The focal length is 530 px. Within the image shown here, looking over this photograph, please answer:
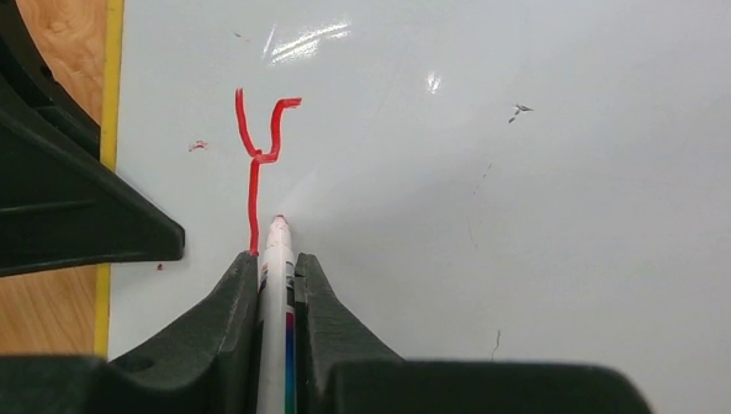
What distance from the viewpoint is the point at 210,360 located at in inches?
2.98

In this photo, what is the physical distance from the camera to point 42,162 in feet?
0.549

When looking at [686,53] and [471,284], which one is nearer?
[686,53]

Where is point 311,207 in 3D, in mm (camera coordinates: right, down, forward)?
(-20, 0, 188)

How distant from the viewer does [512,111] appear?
0.174 m

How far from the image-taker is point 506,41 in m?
0.167

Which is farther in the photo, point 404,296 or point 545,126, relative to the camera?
point 404,296

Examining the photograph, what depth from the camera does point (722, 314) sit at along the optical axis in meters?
0.198

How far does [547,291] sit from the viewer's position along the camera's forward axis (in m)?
0.196

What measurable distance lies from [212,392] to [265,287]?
0.214ft

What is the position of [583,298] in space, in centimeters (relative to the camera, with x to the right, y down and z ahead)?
(7.6, 3.2, 19.7)

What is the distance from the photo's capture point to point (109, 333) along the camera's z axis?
0.690 feet

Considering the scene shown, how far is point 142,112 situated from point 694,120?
178mm

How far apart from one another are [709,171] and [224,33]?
0.525 feet

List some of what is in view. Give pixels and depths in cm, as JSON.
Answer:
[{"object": "whiteboard", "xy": [547, 178], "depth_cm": 18.2}, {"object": "marker", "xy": [280, 270], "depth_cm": 14.0}]

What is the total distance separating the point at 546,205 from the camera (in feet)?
0.607

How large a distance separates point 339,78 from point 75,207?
0.102 m
